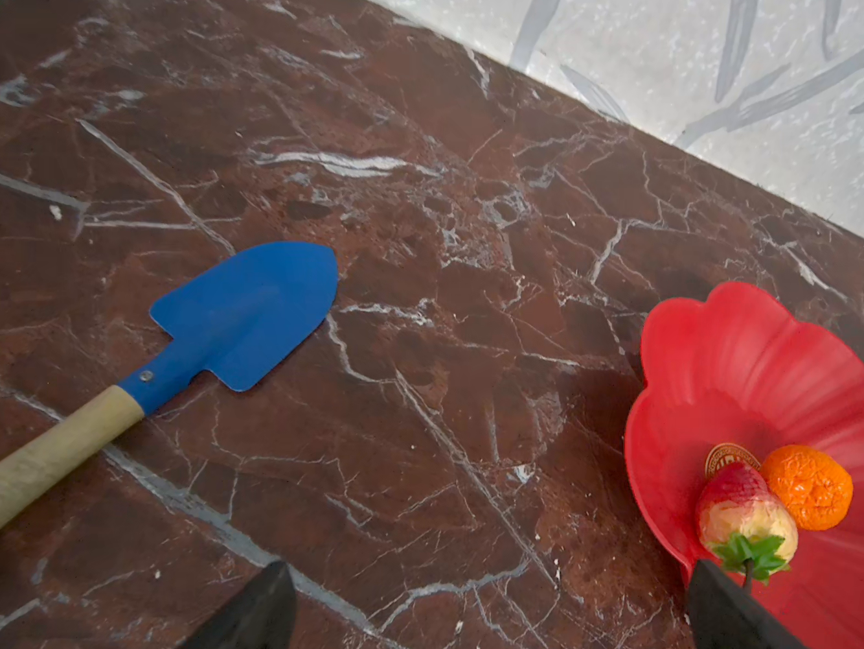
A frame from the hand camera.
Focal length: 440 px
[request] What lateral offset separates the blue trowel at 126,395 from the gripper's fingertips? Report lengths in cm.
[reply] 15.5 left
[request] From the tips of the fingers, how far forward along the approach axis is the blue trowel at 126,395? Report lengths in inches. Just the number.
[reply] 3.9
